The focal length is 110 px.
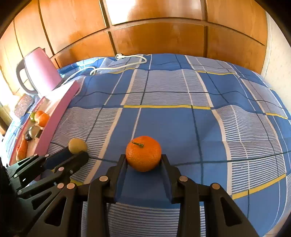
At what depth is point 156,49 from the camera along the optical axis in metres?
0.38

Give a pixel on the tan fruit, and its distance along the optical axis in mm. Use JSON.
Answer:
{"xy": [77, 144], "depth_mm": 131}

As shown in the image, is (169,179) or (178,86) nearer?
(169,179)

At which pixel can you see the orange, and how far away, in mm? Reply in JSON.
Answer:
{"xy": [143, 153], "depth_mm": 103}

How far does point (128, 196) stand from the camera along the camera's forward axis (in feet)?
0.34

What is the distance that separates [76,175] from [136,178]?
8.7 cm

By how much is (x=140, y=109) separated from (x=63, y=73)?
583 mm

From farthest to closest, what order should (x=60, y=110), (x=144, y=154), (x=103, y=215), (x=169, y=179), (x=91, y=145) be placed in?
(x=60, y=110) > (x=91, y=145) > (x=144, y=154) > (x=169, y=179) > (x=103, y=215)

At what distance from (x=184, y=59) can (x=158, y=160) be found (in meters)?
0.36

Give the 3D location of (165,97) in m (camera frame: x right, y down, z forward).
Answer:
(0.042, -0.057, 0.208)

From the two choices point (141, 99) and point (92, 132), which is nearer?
point (92, 132)

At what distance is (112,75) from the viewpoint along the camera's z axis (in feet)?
0.97

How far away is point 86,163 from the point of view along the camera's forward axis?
0.455 feet

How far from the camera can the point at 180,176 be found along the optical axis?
0.08 meters

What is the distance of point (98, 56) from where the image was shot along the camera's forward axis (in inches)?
16.42

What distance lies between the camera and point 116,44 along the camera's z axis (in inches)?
14.67

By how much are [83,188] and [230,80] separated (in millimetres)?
362

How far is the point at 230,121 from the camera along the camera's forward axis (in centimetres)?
13.7

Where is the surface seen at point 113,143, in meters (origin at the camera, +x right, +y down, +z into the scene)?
(-0.043, 0.024, 0.157)
